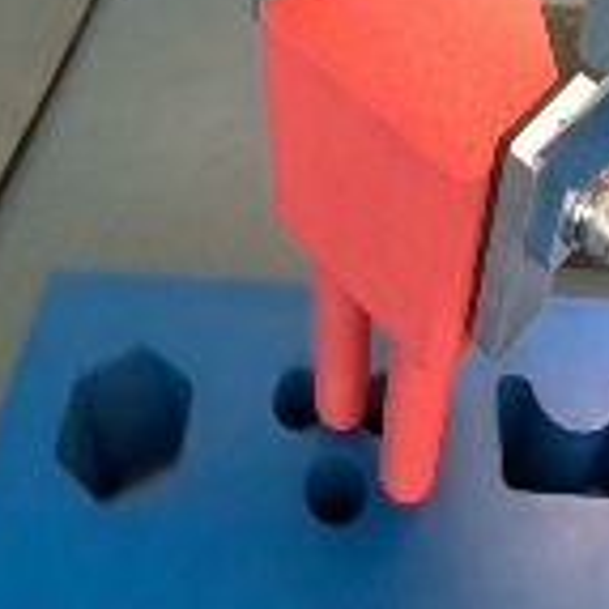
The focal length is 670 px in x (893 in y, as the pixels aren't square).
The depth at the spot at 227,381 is 8.4 inches.
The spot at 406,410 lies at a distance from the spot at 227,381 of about 2.7 inches.
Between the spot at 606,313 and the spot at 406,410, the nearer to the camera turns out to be the spot at 406,410.
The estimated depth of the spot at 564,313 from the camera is 8.6 inches.
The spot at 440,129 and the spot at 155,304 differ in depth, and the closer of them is the spot at 440,129.
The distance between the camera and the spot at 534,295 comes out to 5.1 inches.
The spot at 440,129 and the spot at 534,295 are 1.3 inches apart.
